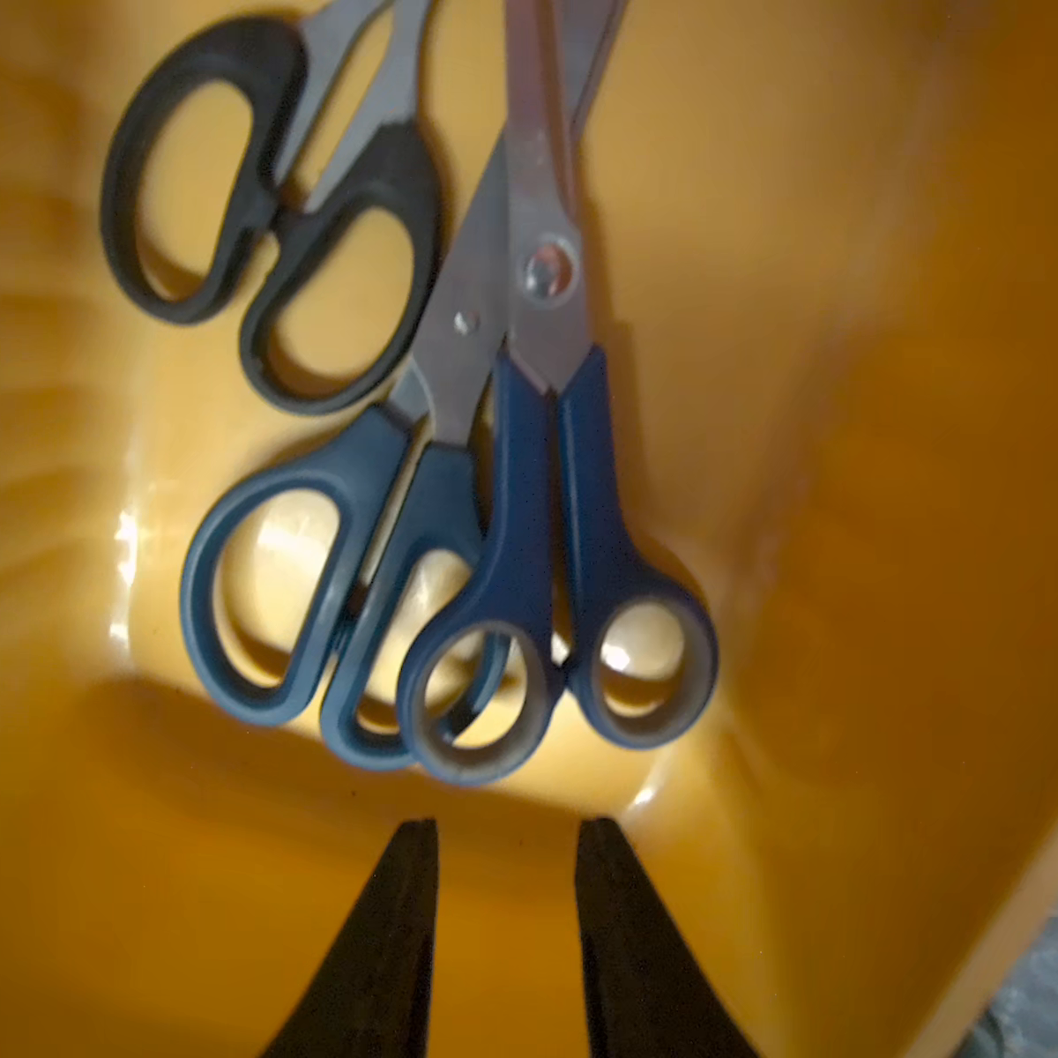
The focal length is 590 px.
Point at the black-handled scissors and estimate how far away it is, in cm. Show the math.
Pixel: (276, 60)
Edge pixels: (99, 219), (441, 201)
Span in pixels = √((441 − 99)² + (219 − 201)²) = 342 px
Physical span ≈ 6.0 cm
Distance = focal length × physical span ÷ span in pixels = 590 × 6.0 ÷ 342 = 10.4 cm
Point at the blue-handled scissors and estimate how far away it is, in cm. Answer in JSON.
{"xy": [552, 361], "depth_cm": 10.6}
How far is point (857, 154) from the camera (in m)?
0.102
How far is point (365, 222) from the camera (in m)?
0.109
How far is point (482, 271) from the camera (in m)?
0.105
